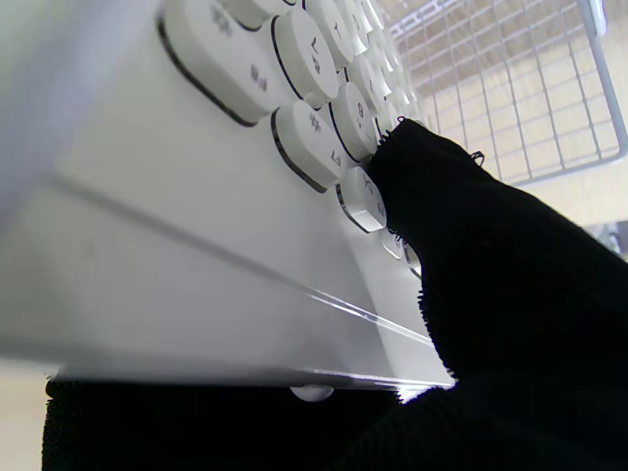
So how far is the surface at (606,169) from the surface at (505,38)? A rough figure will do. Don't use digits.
three hundred seventy-two millimetres
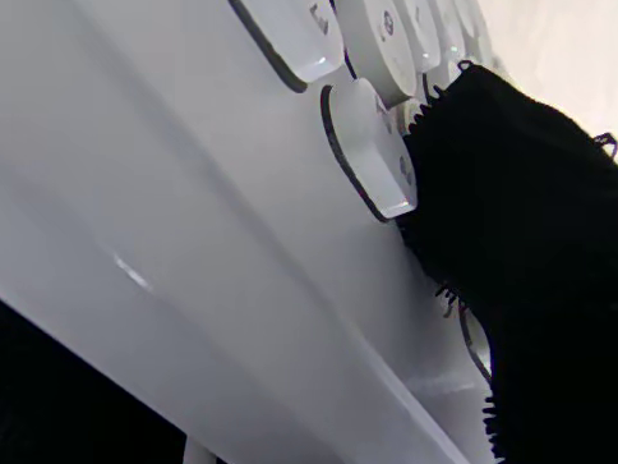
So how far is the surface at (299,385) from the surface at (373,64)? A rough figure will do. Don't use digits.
fifty-seven millimetres
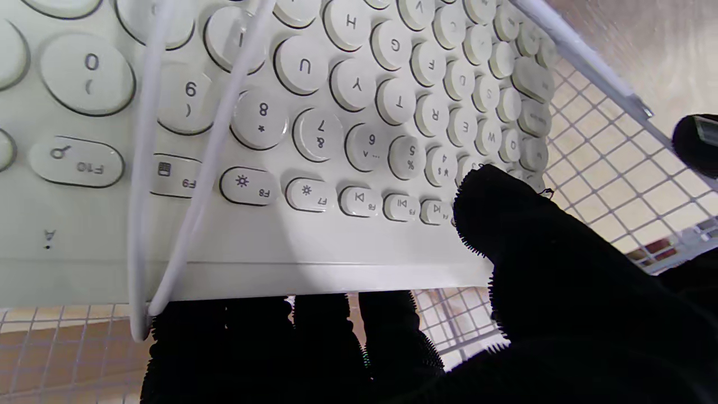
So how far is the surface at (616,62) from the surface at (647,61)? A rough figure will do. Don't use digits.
thirty-four millimetres
